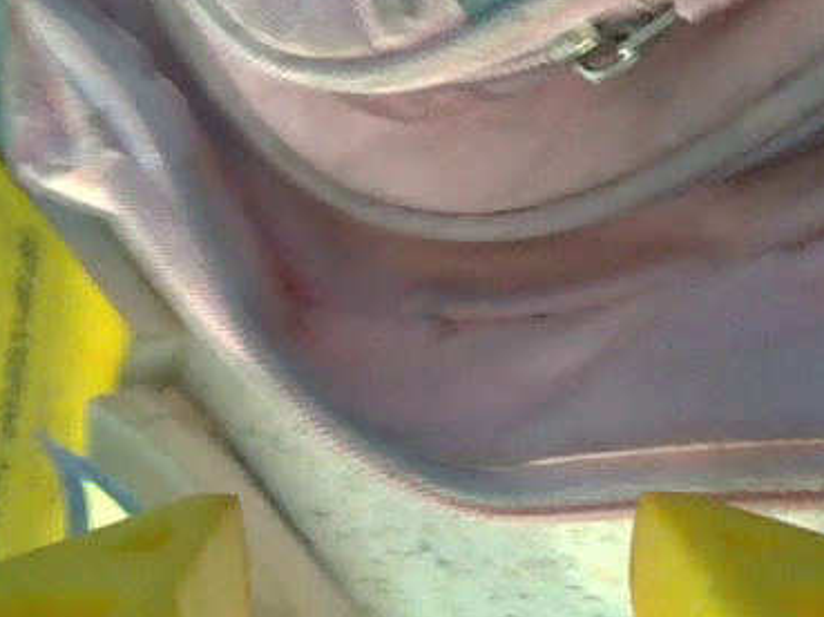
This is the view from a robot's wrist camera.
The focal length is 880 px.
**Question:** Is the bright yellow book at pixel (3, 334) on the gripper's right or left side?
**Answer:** Left

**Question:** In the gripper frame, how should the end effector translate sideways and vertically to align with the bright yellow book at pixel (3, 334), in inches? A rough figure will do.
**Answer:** 6 inches left; 4 inches down

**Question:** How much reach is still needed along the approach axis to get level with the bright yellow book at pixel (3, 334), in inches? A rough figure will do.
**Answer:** ~8 inches

